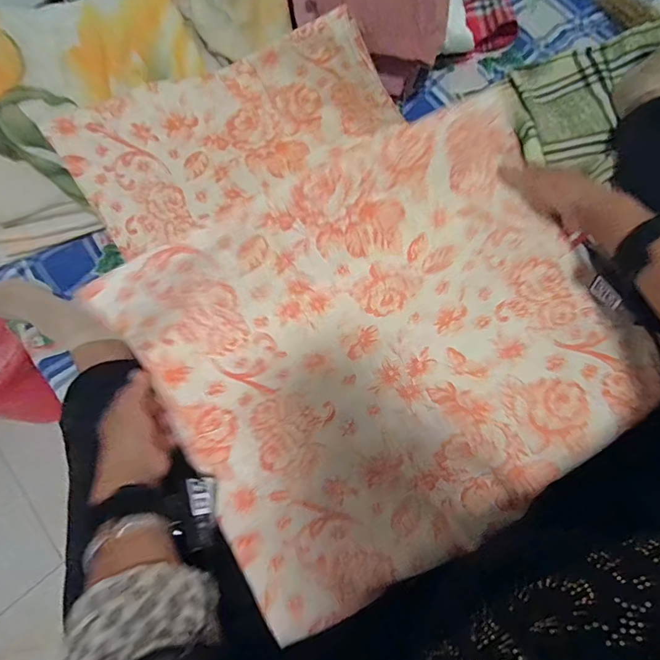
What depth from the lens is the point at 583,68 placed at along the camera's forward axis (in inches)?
26.07

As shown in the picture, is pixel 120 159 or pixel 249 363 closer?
pixel 249 363

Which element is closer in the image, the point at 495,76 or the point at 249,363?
the point at 249,363

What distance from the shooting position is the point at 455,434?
43.1cm

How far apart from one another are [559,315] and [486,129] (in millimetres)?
226

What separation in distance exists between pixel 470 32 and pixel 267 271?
0.558m

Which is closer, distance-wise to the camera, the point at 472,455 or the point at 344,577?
the point at 344,577

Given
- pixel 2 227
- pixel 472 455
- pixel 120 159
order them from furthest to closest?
pixel 2 227 → pixel 120 159 → pixel 472 455

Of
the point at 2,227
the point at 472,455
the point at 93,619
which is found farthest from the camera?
the point at 2,227

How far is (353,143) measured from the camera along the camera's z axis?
0.754 m

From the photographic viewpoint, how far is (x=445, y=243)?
19.83 inches

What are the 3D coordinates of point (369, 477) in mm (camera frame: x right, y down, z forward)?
(44, 154, 442)

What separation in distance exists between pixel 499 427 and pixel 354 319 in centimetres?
19.6

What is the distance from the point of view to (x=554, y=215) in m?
0.481

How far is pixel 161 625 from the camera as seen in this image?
29.3 cm

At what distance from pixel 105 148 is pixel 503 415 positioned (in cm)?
64.4

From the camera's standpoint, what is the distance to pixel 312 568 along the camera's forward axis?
390 mm

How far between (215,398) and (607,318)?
43.0 centimetres

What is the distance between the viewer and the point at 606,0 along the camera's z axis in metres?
0.740

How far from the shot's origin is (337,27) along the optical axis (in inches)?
24.70

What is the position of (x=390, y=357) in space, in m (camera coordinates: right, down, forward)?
(0.068, 0.030, 0.460)

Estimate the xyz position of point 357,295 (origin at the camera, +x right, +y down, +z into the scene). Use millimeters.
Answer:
(36, -38, 509)

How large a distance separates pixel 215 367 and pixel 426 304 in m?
0.245
